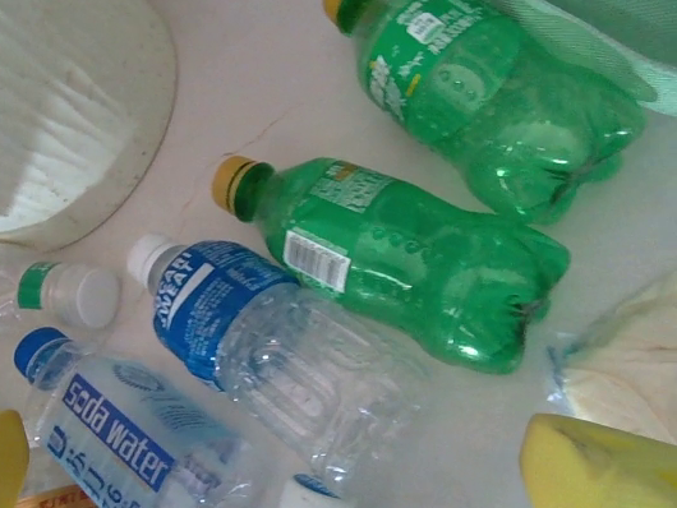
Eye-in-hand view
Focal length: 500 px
Suppose the yellow-capped green bottle near x=532, y=127 and the matt yellow cap near x=234, y=167 swapped spots. In the image, which side of the yellow-capped green bottle near x=532, y=127 would the matt yellow cap near x=234, y=167 then be on: left or right?
Right.
Poking the matt yellow cap near x=234, y=167 so it moves away from the image's vertical centre line: right or left side?
Right.
Want the yellow-capped green bottle near x=532, y=127 closer to the image centre? Push it from which side, right or left?
Right.
